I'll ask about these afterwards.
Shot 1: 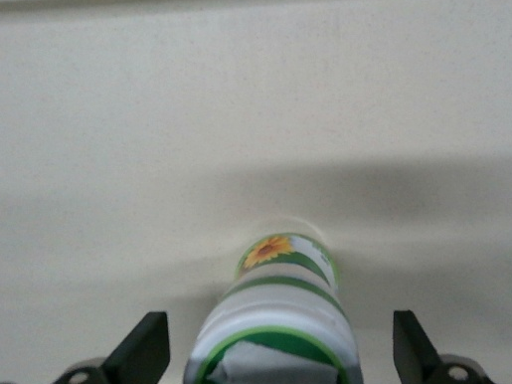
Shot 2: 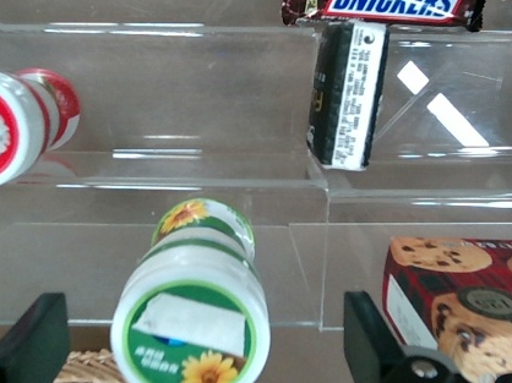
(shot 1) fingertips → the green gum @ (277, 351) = 45mm
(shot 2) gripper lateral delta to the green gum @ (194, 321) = 5mm to the left
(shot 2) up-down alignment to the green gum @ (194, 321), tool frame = 9mm down
